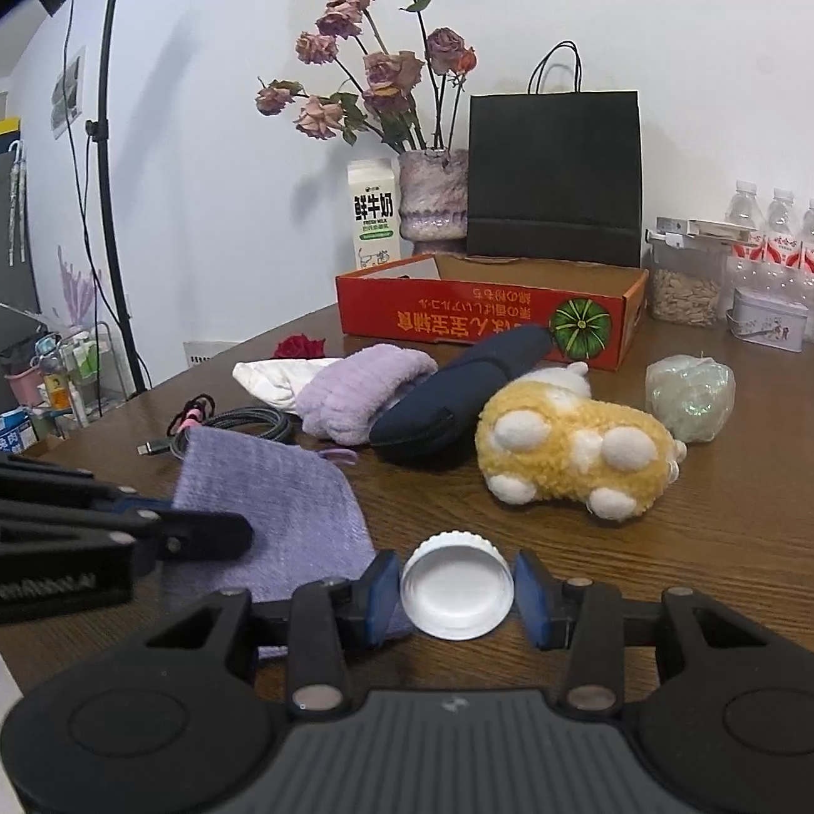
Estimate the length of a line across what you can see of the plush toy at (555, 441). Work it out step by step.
Actual size ≈ 9.3 cm
Edge pixels: (495, 394), (643, 511)
Size in the image = sqrt((643 - 495)^2 + (511 - 394)^2) = 189 px
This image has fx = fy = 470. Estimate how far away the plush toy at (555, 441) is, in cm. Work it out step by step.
Distance = focal length * actual size / size in the image = 470 * 9.3 / 189 = 23.1 cm
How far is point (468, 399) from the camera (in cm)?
25.3
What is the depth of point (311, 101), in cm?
50.9
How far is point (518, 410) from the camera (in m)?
0.217
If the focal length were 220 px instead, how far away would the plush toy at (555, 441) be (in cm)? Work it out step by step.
Distance = focal length * actual size / size in the image = 220 * 9.3 / 189 = 10.8 cm
